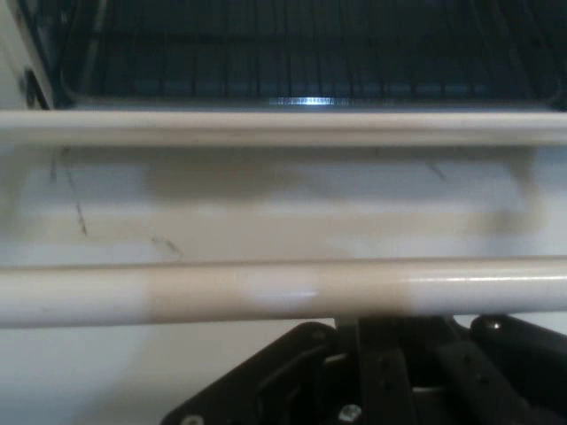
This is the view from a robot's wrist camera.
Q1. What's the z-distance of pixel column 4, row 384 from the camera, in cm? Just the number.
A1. 31.2

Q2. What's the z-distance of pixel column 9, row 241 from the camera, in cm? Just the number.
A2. 35.8

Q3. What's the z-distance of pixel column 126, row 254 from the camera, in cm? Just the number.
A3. 36.1

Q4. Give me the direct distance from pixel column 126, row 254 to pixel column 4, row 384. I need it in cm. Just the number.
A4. 10.3

